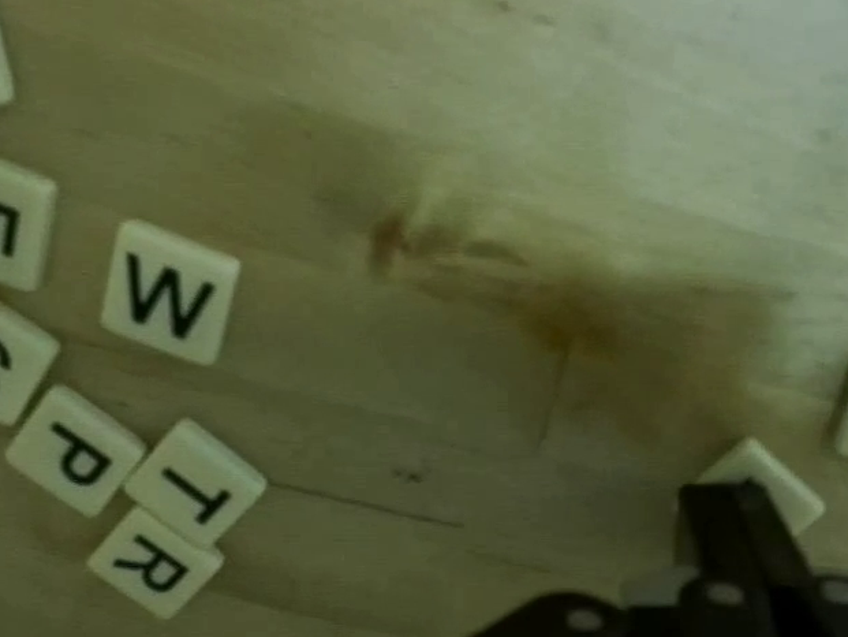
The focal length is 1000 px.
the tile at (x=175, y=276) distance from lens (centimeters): 15.6
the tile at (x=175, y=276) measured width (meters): 0.019
